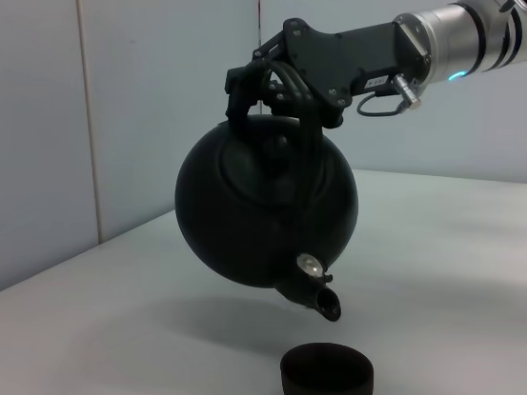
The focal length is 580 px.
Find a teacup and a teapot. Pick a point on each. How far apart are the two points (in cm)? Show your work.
Teacup: pixel (327, 371), depth ~ 32.4 cm
Teapot: pixel (266, 209), depth ~ 34.4 cm
Gap across the image ~ 9.4 cm
Depth gap = 34.4 - 32.4 = 2.0 cm
Straight-line distance = sqrt(gap across the image**2 + depth gap**2) = sqrt(9.4**2 + 2.0**2) = 9.6 cm
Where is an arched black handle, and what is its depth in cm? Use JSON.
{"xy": [253, 88], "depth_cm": 35.8}
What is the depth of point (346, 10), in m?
0.851
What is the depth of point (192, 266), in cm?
55.2
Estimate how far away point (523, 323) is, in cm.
42.0
